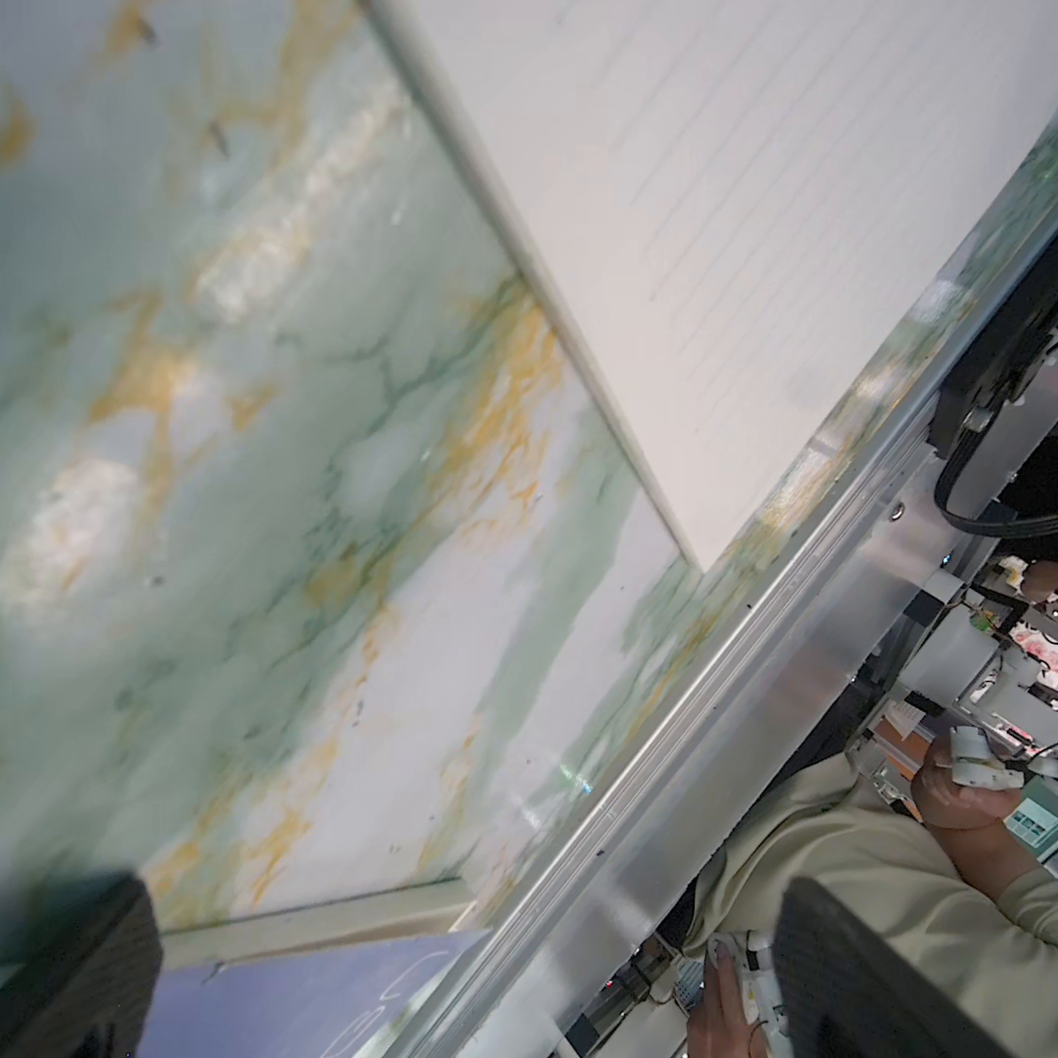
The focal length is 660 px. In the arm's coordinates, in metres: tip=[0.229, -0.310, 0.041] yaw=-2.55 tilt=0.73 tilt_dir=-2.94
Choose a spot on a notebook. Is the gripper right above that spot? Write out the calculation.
Notebook: pixel (736, 158)
Spot straight below the gripper: (339, 767)
Offset right in the picture: about 0.070 m
Offset up in the picture: about 0.078 m
Picture right, in the arm's axes = (cos(yaw), sin(yaw)) = (cos(-2.55), sin(-2.55)) = (-0.830, -0.558)
Picture up, in the arm's axes = (-sin(yaw), cos(yaw)) = (0.558, -0.830)
Move = offset right * picture right + offset up * picture up = 0.070 * (-0.830, -0.558) + 0.078 * (0.558, -0.830) = (-0.015, -0.104) m
New position = tip + move = (0.229, -0.310) + (-0.015, -0.104) = (0.214, -0.414) m
Distance to move = sqrt((-0.015)^2 + (-0.104)^2) = 0.105 m
Lined up (within 0.02 m)? 0.105 >= 0.02, so no
